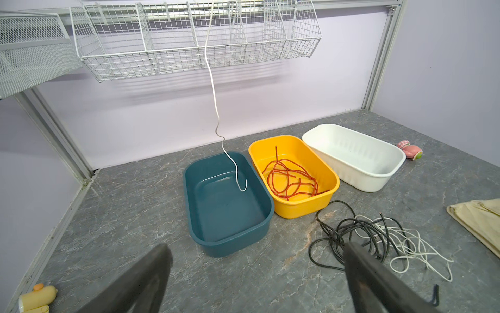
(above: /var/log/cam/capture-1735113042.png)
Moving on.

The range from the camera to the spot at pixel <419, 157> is 51.6 cm.
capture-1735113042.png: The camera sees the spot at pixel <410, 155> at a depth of 51.4 cm.
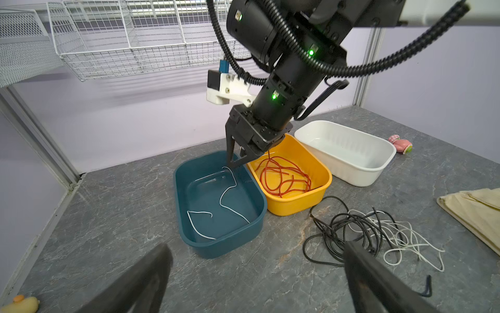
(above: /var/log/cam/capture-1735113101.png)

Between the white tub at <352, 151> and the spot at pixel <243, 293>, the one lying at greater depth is the white tub at <352, 151>.
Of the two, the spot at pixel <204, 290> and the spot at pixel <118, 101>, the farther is the spot at pixel <118, 101>.
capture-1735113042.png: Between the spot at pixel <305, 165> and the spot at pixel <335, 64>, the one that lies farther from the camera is the spot at pixel <335, 64>.
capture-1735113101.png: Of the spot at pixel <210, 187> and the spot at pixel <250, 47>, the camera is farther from the spot at pixel <210, 187>.
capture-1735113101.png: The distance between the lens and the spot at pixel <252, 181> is 38.5 cm.
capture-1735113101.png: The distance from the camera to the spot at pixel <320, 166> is 42.1 cm.
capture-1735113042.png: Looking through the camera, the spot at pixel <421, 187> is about 44.3 cm away.
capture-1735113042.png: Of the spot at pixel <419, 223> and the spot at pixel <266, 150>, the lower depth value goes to the spot at pixel <419, 223>.
